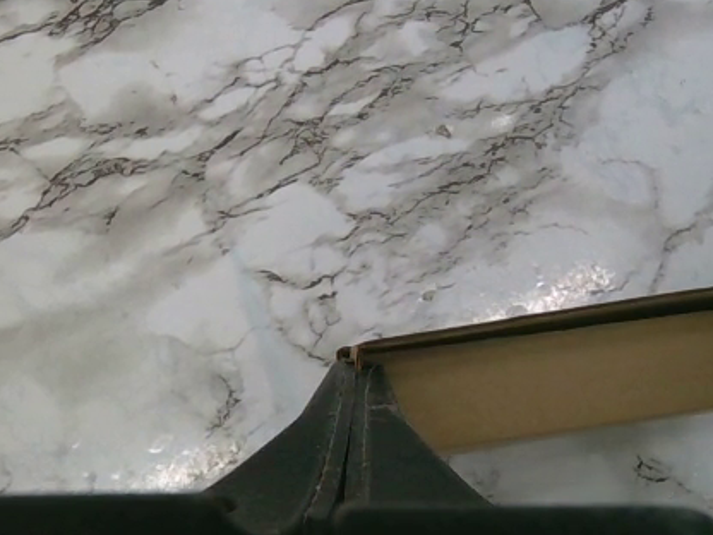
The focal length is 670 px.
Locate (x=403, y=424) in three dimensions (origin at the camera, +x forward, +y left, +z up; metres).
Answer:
(0.106, -0.008, -0.025)

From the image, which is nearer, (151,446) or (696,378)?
(696,378)

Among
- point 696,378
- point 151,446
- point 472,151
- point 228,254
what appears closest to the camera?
point 696,378

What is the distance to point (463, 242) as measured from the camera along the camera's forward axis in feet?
0.844

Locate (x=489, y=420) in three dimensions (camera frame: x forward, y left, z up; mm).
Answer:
(149, -30, -35)

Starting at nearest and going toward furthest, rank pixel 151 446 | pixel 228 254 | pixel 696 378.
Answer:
pixel 696 378
pixel 151 446
pixel 228 254

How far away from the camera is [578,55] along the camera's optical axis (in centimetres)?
29.0

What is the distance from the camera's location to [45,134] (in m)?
0.261

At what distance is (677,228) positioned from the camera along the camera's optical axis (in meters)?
0.265

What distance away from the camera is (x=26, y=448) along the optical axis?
223 millimetres

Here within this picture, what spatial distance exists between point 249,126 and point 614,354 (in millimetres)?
172

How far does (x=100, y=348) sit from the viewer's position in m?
0.235

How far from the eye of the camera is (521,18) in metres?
0.295

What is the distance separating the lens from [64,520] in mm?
33

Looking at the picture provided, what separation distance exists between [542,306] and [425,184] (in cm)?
6.5

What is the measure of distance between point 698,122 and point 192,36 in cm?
21.6

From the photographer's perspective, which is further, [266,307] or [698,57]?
[698,57]

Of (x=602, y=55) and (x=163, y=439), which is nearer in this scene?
(x=163, y=439)

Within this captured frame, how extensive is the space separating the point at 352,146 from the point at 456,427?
0.148m

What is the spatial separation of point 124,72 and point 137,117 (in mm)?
21

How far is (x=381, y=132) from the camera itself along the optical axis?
0.889 ft

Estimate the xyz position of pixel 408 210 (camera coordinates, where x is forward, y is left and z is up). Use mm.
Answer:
(260, -20, 22)

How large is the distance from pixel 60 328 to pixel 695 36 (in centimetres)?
29.1
